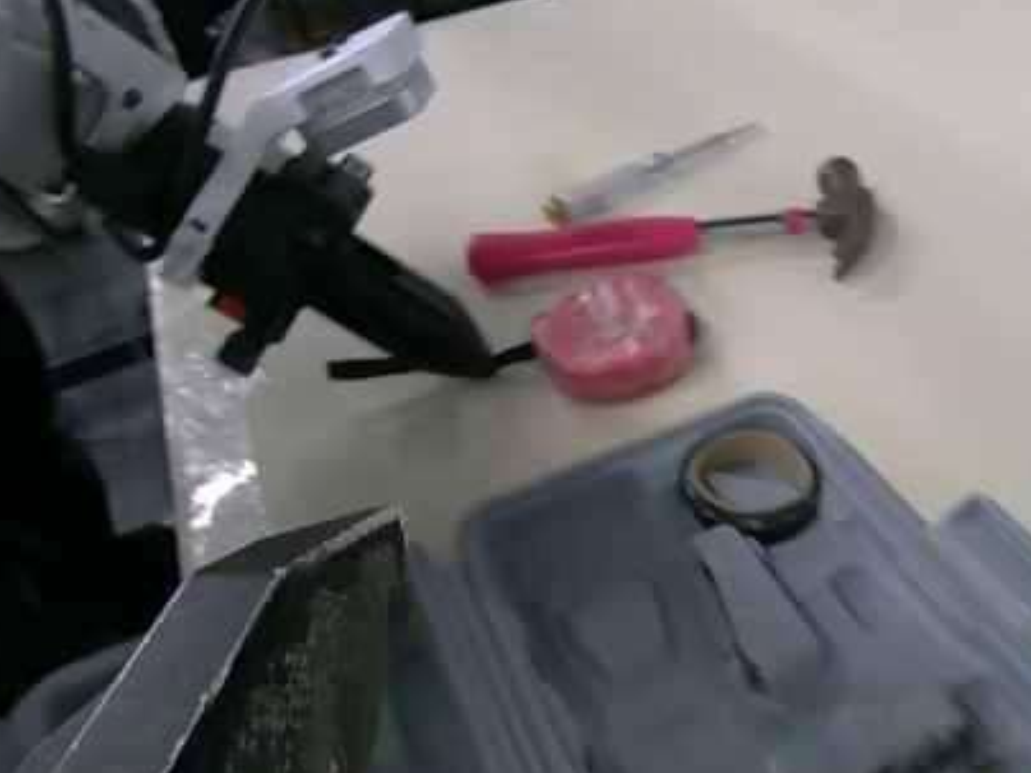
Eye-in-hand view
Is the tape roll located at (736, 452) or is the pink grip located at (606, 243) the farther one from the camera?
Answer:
the pink grip
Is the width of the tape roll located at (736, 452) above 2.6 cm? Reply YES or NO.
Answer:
YES
